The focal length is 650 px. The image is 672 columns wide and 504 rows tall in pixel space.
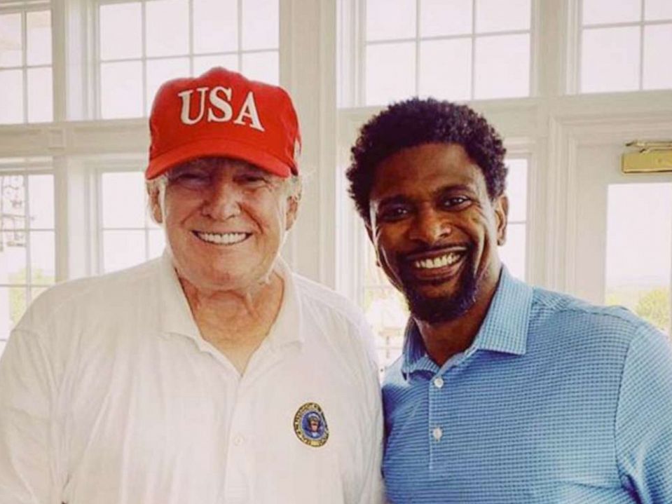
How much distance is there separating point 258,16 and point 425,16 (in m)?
0.91

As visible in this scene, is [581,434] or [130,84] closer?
[581,434]

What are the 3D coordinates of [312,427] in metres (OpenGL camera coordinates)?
(-0.05, -0.35, -1.29)

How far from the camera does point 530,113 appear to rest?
2972mm

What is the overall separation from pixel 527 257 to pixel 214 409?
7.25 feet

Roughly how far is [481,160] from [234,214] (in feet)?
1.65

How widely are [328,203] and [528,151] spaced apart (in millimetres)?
994

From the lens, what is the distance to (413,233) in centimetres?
126

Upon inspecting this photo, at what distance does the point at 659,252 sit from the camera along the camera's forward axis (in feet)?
9.76

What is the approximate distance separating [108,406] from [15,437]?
0.55ft

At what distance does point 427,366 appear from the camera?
1.31m

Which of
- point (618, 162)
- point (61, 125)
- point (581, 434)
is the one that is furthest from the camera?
point (61, 125)

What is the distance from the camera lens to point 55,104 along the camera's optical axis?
3630 mm

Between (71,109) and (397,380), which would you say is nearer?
(397,380)

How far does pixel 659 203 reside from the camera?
2.95 metres

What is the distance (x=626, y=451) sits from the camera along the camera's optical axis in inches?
42.9

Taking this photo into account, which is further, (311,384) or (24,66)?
(24,66)

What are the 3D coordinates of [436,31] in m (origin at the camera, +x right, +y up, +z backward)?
(0.50, 1.10, -3.23)

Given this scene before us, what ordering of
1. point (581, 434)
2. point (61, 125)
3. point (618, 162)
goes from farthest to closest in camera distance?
point (61, 125)
point (618, 162)
point (581, 434)

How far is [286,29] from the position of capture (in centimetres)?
319

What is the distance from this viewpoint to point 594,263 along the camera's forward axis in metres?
3.00

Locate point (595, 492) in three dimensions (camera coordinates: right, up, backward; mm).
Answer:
(442, -409, -1104)

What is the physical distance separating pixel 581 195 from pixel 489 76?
732 millimetres
